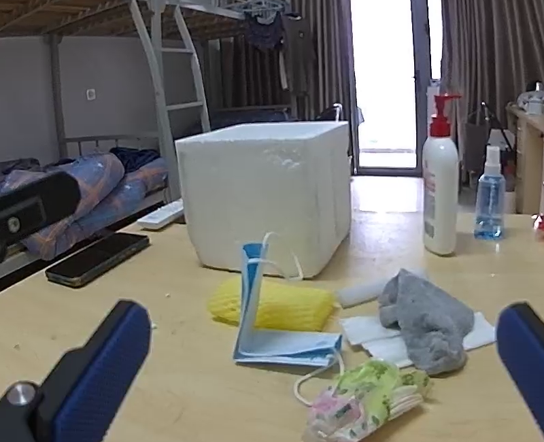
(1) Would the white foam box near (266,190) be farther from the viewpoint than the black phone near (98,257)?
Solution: No.
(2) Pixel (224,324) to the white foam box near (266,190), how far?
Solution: Approximately 146 millimetres.
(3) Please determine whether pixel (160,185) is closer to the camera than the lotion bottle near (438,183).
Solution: No.
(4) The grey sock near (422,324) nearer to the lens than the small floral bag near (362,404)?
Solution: No.
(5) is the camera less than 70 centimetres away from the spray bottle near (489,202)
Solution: Yes.
